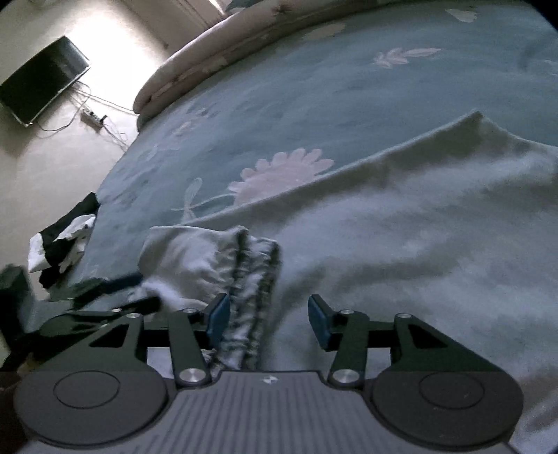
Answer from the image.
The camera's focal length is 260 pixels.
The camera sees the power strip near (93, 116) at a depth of 1.411 m.
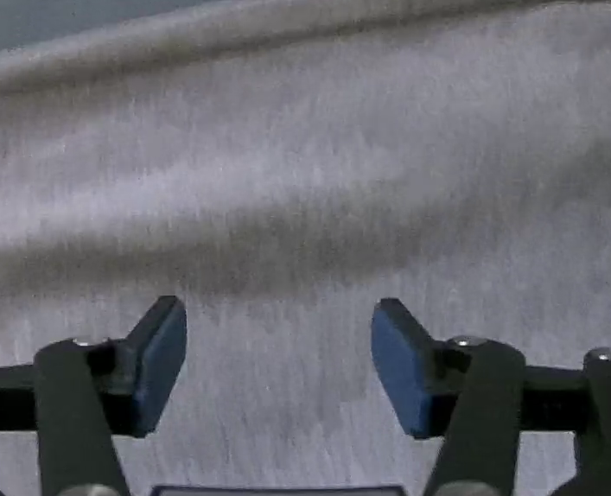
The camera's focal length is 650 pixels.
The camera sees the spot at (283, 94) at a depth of 0.208 m.
